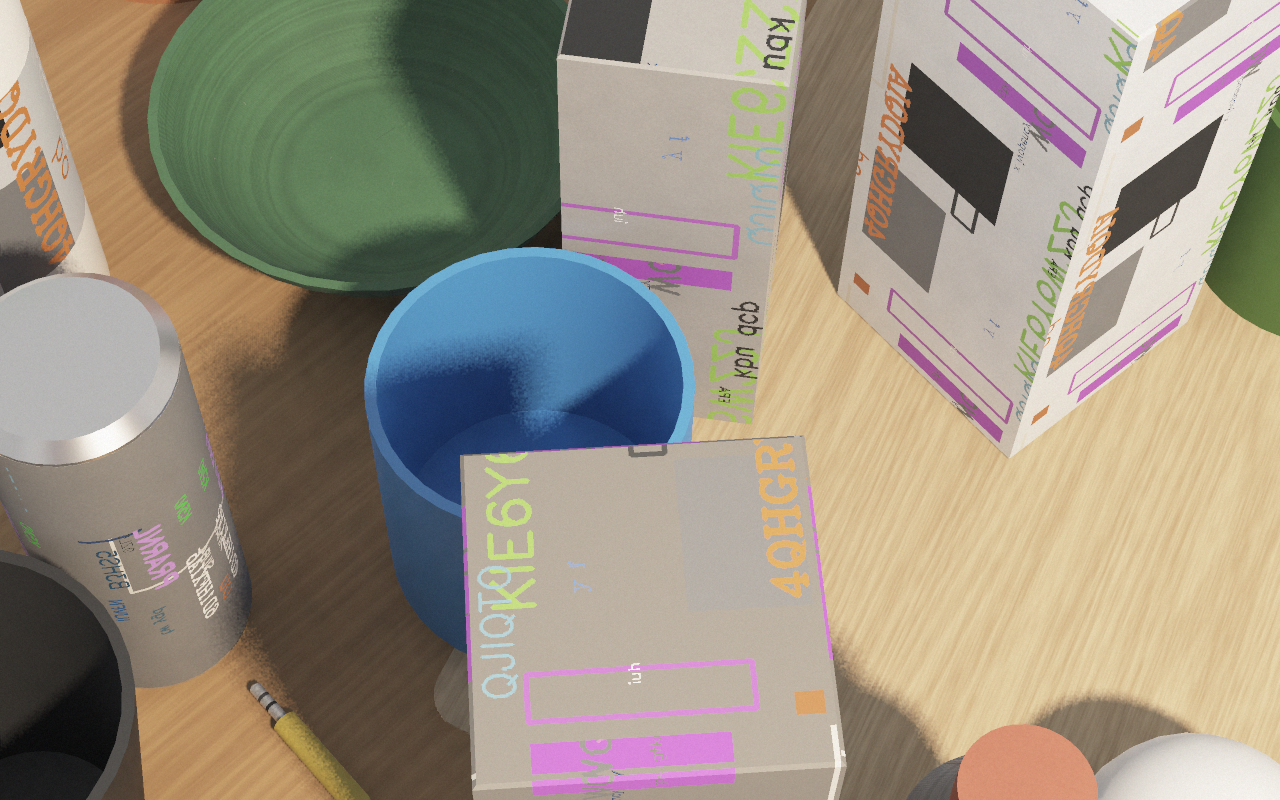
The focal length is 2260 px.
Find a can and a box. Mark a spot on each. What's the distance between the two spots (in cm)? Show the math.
Can: pixel (119, 470), depth: about 52.5 cm
Box: pixel (684, 165), depth: about 56.8 cm
Offset in the image plane: about 15.2 cm
Depth offset = 56.8 - 52.5 = 4.3 cm
Straight-line distance = sqrt(offset in the image plane^2 + depth offset^2) = sqrt(15.2^2 + 4.3^2) = 15.8 cm
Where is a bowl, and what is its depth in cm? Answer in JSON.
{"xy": [361, 134], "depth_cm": 72.3}
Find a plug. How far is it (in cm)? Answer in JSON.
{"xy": [310, 749], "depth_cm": 61.1}
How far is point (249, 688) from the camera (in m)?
0.628
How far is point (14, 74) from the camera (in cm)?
58.9
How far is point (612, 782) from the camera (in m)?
0.407
